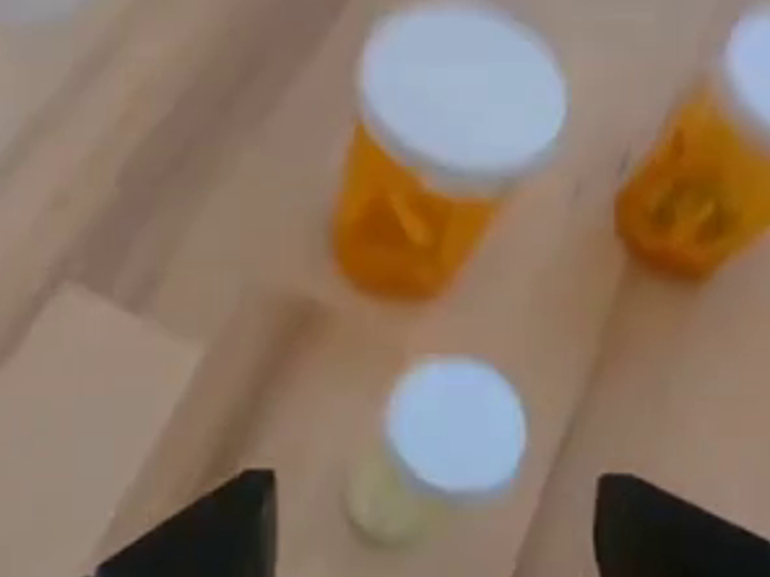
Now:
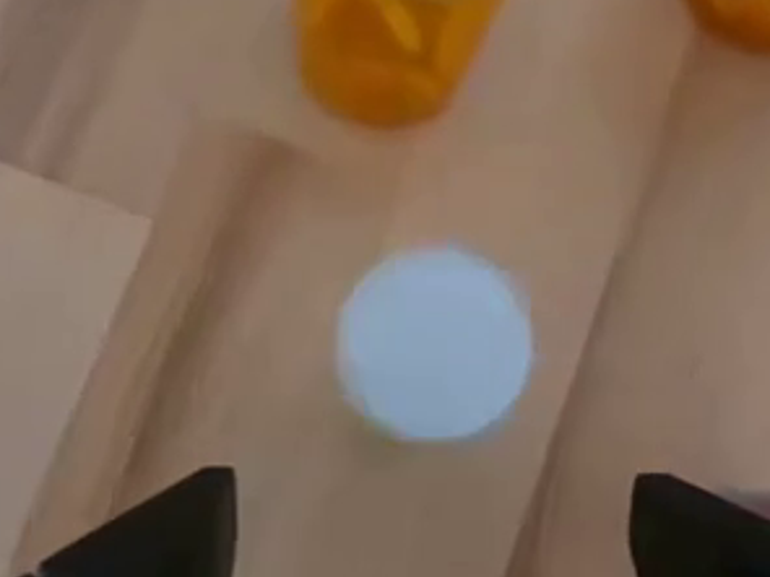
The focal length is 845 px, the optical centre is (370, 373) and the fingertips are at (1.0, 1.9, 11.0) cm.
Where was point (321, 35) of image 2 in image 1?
[355, 229]
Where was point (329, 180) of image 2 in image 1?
[349, 339]
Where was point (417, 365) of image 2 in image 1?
[444, 439]
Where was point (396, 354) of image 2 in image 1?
[429, 431]
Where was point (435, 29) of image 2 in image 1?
[442, 232]
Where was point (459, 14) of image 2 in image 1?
[459, 223]
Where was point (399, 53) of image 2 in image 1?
[413, 247]
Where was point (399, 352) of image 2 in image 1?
[431, 430]
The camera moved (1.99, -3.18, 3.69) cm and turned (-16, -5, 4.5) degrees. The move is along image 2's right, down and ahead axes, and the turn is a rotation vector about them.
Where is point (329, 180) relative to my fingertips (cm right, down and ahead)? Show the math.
Match in image 1: (349, 339)
Lens distortion: small
Corrected for the turn = (349, 339) rotated by (16, 5, -4.5) degrees = (412, 92)
Parallax in y = 92 − 180 = -88 px
Pixels from centre = 92 − 373 = -281 px
Depth = (focal length × move down − pixels from centre × move ahead) ÷ parallax = (845 × (-3.18) − (-281) × 3.69) ÷ (-88) = (-2687.1 − (-1036.89)) ÷ (-88) = -1650.21 ÷ (-88) = 18.8 cm
Right of the camera = (x − centre x) × depth ÷ focal length = (329 − 370) × 18.8 ÷ 845 = -0.9 cm
Down from the camera = (y − centre y) × depth ÷ focal length = (180 − 373) × 18.8 ÷ 845 = -4.3 cm
From the fingertips = (right, down, depth) − fingertips = (-0.9, -4.3, 18.8) − (1.0, 1.9, 11.0) = (-1.9, -6.2, 7.8) cm
Would closing now pinch that exact spot? no
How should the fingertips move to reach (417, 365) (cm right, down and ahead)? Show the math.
Match in image 1: (444, 439)
Lens distortion: small
Corrected for the turn = (444, 439) rotated by (16, 5, -4.5) degrees = (517, 191)
Parallax in y = 191 − 365 = -174 px
Pixels from centre = 191 − 373 = -182 px
Depth = (focal length × move down − pixels from centre × move ahead) ÷ parallax = (845 × (-3.18) − (-182) × 3.69) ÷ (-174) = (-2687.1 − (-671.58)) ÷ (-174) = -2015.52 ÷ (-174) = 11.6 cm
Right of the camera = (x − centre x) × depth ÷ focal length = (417 − 370) × 11.6 ÷ 845 = 0.6 cm
Down from the camera = (y − centre y) × depth ÷ focal length = (365 − 373) × 11.6 ÷ 845 = -0.1 cm
From the fingertips = (right, down, depth) − fingertips = (0.6, -0.1, 11.6) − (1.0, 1.9, 11.0) = (-0.4, -2.0, 0.6) cm
Would closing now pinch that exact spot? maybe
